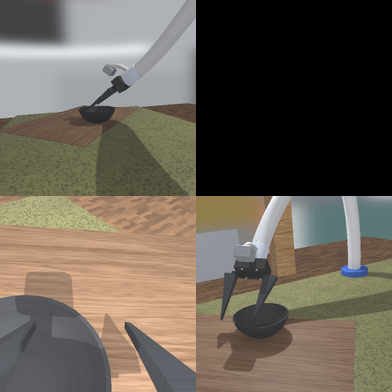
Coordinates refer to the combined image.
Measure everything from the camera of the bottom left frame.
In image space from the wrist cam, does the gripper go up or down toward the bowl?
down
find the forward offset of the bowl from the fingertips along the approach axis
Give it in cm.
1.0 centimetres
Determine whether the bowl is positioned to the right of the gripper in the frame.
no
